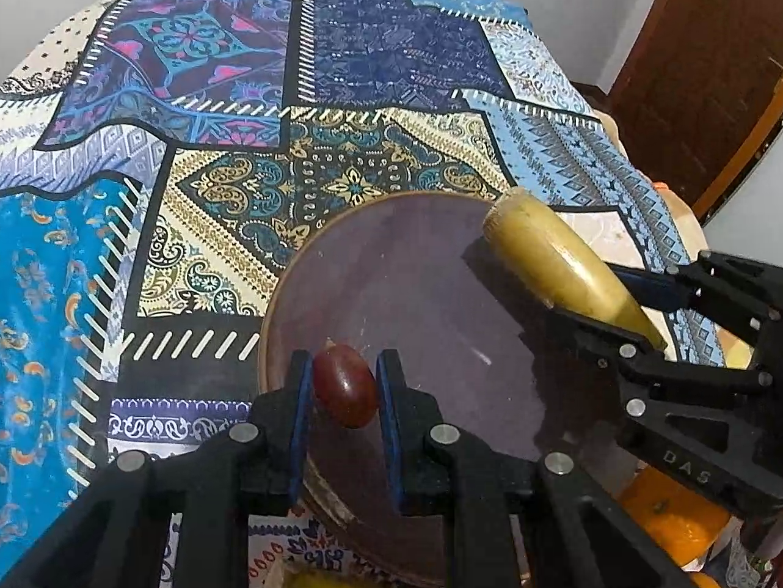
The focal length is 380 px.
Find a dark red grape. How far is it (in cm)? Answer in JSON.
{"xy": [344, 385], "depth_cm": 10.8}
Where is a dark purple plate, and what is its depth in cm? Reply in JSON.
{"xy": [408, 288], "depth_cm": 17.8}
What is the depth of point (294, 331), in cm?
14.6
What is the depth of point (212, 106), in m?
0.24
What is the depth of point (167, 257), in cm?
17.6
